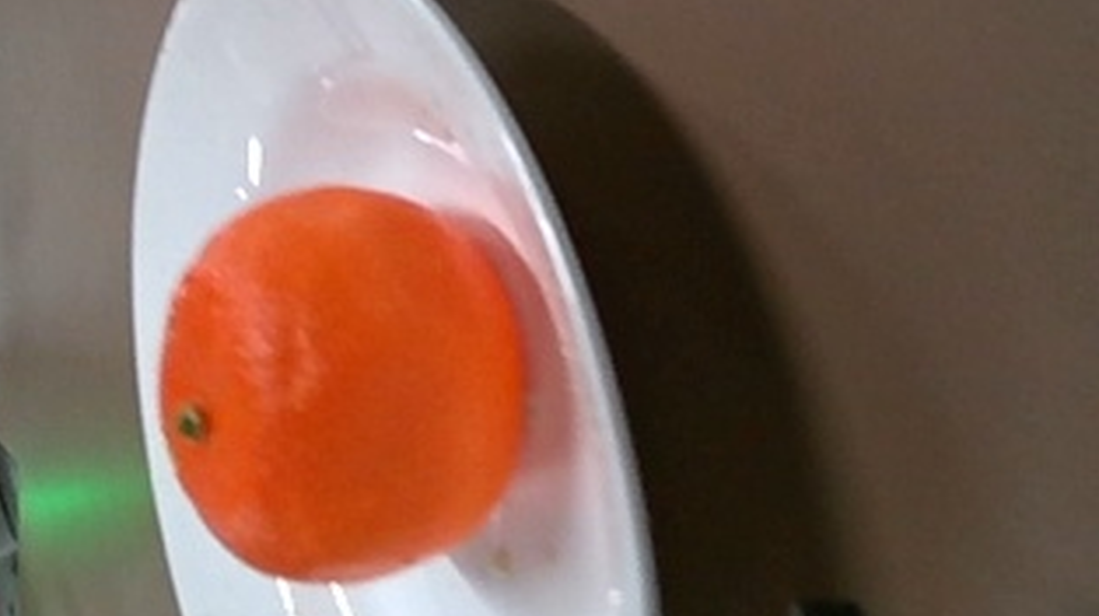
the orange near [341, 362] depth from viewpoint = 22.0 centimeters
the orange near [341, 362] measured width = 6.3 centimeters
